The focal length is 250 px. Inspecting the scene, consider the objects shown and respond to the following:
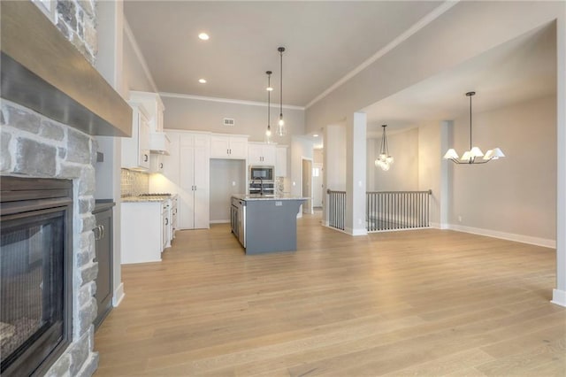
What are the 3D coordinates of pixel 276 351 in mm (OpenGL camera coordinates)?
(-47, -1159, -1773)

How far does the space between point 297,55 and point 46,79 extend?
16.0 feet

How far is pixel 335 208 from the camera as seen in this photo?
7.02 m

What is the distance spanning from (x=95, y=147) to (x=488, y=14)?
4523 millimetres

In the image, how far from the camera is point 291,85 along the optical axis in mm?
6488

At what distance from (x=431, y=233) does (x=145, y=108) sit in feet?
22.8

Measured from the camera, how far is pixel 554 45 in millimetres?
3076

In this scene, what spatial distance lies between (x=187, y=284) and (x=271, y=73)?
480cm

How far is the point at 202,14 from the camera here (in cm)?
376

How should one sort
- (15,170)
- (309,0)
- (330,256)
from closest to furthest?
(15,170)
(309,0)
(330,256)

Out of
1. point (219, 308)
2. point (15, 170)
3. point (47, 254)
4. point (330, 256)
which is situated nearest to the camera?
point (15, 170)

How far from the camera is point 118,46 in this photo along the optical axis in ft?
7.86

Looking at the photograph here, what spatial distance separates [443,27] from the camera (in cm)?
368

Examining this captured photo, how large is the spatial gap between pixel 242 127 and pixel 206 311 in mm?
6274

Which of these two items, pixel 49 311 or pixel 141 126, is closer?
pixel 49 311

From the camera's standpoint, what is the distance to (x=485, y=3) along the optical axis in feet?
10.3

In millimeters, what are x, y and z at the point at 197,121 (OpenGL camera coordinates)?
(-2518, 1970, -7363)

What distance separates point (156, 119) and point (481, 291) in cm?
589

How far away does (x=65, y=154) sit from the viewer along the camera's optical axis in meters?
1.27

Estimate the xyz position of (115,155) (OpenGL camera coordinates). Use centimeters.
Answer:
(-164, 32, -244)

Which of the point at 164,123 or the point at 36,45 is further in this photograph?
the point at 164,123

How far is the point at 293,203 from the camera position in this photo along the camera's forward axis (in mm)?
4512
